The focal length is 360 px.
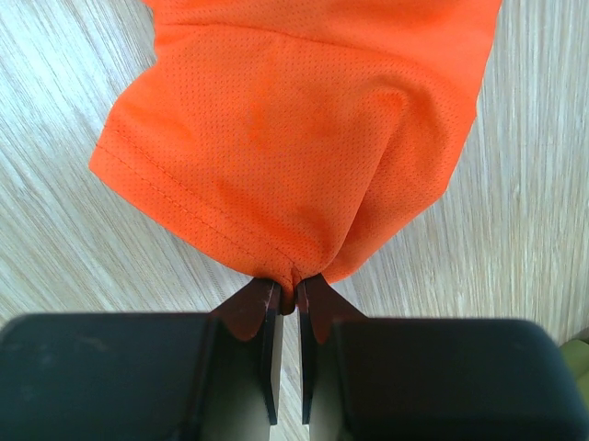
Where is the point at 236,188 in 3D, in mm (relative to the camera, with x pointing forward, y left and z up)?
(117, 19, 10)

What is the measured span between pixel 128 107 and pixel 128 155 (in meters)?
0.015

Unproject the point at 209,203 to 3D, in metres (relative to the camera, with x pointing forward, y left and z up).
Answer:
(0.118, 0.028, 0.005)

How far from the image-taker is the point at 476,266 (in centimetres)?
20.5

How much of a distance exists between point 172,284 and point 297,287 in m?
0.071

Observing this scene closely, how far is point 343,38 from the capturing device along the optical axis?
4.39 inches

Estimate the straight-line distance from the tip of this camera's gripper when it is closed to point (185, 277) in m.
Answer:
0.047

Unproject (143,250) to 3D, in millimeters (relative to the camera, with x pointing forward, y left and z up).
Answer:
(148, 63, -13)

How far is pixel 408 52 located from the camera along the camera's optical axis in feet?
0.384

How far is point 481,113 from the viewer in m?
0.164

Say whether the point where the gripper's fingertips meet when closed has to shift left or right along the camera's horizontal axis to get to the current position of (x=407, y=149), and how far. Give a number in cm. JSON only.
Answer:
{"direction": "right", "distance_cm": 4.2}

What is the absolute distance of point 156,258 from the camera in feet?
0.497

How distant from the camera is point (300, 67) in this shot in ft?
0.367

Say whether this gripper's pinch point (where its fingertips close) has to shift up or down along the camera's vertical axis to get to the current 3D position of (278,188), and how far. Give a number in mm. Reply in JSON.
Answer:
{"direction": "up", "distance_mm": 28}

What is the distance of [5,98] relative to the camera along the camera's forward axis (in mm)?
115

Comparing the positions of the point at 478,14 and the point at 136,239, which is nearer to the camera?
the point at 478,14

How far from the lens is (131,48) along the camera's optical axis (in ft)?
0.389

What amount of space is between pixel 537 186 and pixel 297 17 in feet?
0.526

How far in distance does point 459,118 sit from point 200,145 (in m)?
0.088

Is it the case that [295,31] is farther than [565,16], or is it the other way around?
[565,16]

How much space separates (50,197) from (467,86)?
15.5 centimetres

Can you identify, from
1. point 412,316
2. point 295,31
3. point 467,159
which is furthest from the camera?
point 412,316

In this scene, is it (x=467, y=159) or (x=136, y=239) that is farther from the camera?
(x=467, y=159)

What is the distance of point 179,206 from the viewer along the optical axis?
11.8cm

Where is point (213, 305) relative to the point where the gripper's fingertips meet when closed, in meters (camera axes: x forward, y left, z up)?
(0.019, 0.036, -0.022)

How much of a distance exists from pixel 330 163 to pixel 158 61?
0.207 feet

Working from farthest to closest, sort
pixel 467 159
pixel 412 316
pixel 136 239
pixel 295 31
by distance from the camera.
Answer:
pixel 412 316 > pixel 467 159 > pixel 136 239 > pixel 295 31
